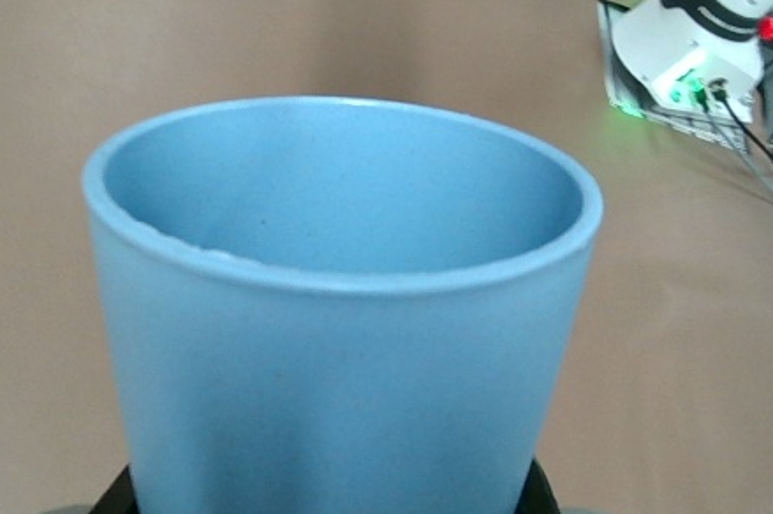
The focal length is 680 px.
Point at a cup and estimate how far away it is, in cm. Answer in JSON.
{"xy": [344, 280], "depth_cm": 7.3}
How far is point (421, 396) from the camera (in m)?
0.082
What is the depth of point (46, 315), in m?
0.507
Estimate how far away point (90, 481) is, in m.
0.467
